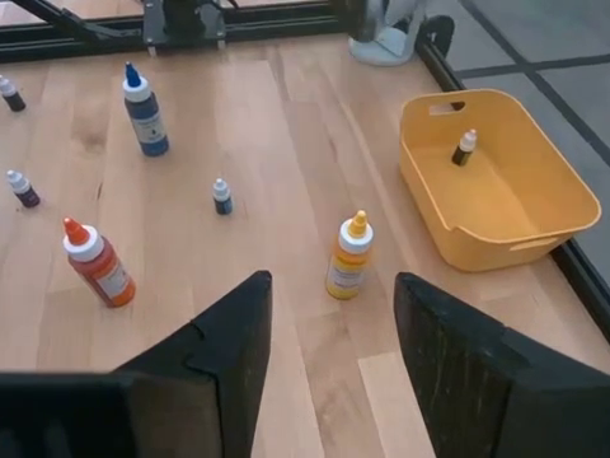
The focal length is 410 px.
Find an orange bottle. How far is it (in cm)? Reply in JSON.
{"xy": [95, 262], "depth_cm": 33.6}
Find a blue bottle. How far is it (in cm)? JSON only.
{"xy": [140, 97], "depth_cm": 44.9}
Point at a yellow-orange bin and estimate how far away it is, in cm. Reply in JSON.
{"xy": [505, 205], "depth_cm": 47.5}
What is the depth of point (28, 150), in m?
0.51
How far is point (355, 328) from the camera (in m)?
0.39
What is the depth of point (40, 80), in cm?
59.6
